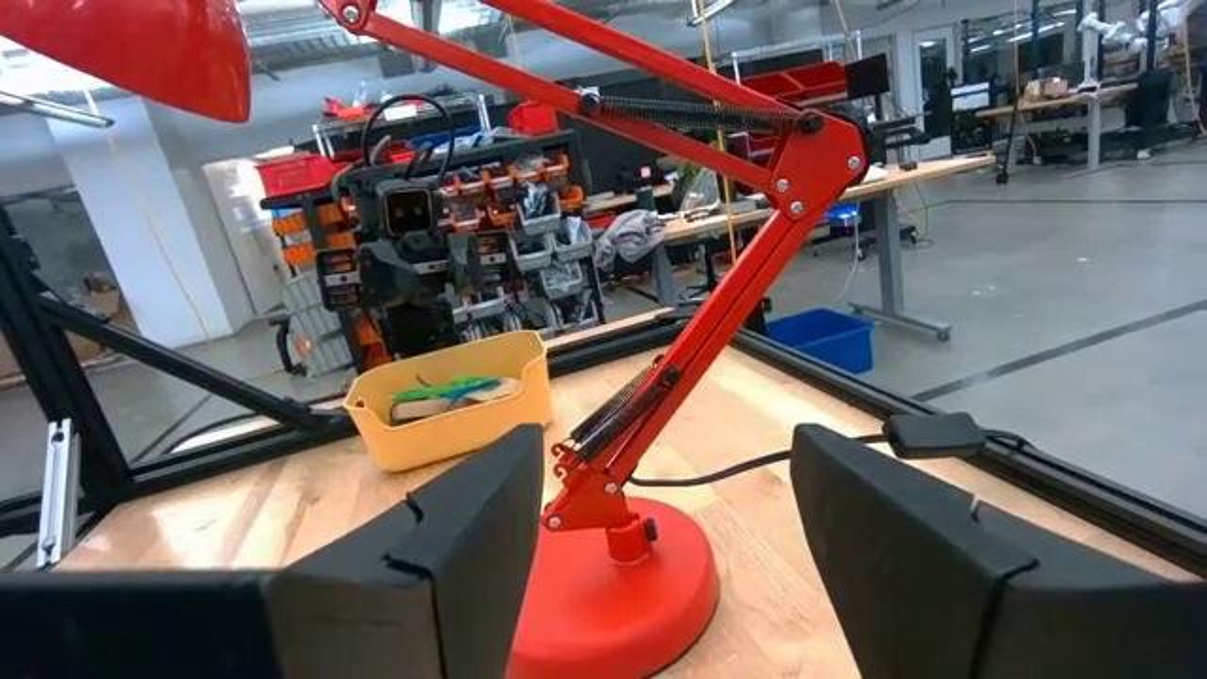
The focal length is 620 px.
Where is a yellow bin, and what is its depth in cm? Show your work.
Pixel: (462, 430)
Edges: (358, 428), (547, 373)
Apparent span = sqrt((547 - 358)^2 + (428 - 373)^2) = 197 px
Physical span: about 18.4 cm
Depth = focal length * physical span / apparent span = 620 * 18.4 / 197 = 57.9 cm
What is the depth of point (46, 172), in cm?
448.0
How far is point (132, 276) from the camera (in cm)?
464.3
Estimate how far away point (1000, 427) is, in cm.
195.5
